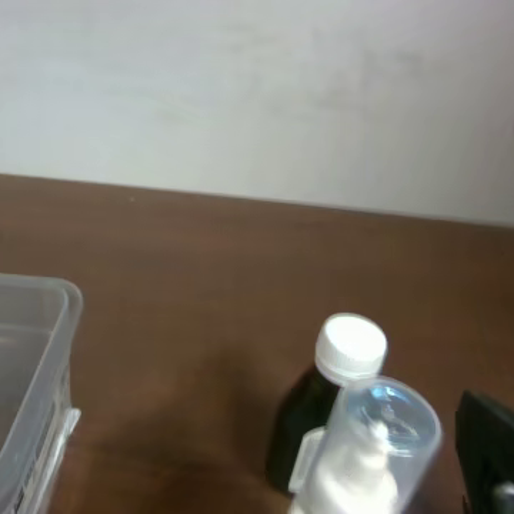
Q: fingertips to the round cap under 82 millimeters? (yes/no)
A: No
